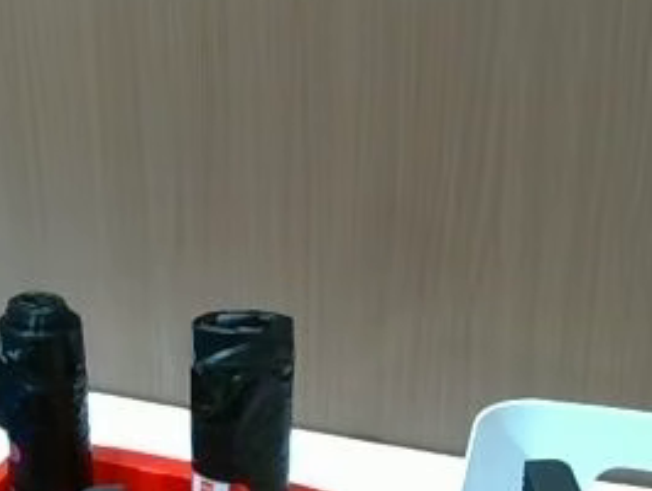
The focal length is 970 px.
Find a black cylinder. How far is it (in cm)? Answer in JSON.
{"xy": [241, 381], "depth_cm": 41.2}
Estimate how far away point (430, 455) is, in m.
0.631
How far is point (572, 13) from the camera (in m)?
0.518
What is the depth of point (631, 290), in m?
0.559
